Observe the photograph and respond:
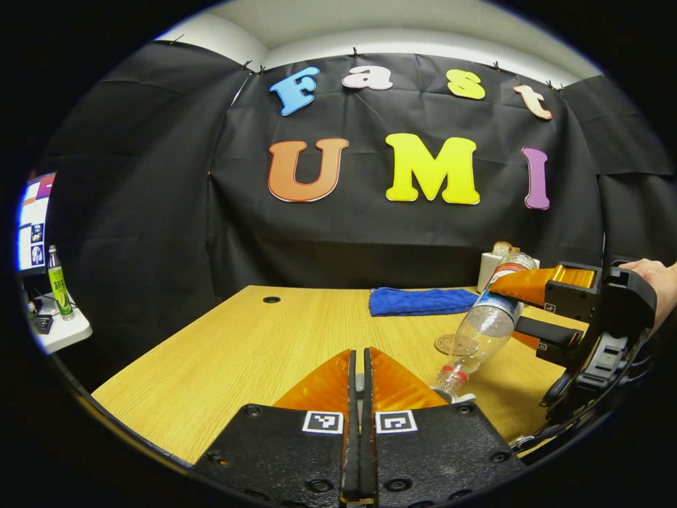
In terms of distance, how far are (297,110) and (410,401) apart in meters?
1.071

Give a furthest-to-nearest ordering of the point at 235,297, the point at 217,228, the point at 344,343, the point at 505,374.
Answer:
the point at 217,228
the point at 235,297
the point at 344,343
the point at 505,374

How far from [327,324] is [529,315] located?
548 millimetres

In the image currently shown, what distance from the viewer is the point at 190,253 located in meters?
0.750

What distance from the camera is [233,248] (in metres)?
0.841

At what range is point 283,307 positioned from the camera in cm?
58.3

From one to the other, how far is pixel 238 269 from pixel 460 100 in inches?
48.50

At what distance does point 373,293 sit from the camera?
64.8 centimetres

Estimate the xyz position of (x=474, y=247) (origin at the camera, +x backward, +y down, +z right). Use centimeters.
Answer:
(-67.8, -3.0, 47.1)

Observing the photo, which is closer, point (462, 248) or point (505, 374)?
point (505, 374)

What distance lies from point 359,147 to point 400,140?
0.156m

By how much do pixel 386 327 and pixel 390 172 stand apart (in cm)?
57.2

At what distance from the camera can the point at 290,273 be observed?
2.626 feet

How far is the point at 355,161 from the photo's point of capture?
2.439ft

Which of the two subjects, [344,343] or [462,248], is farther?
[462,248]

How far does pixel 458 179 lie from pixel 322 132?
1.811 ft

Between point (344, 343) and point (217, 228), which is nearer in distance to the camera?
point (344, 343)

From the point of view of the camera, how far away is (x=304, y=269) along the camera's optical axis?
0.790m

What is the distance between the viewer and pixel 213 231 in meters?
0.824

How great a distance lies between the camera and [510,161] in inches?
24.00

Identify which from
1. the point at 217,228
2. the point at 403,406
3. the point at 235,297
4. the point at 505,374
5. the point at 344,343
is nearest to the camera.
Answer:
the point at 403,406

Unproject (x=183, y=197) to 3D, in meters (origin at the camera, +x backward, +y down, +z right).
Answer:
(-0.698, -0.248, -0.612)

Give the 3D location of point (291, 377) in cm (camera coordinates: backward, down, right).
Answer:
(-28.4, 20.7, -7.5)
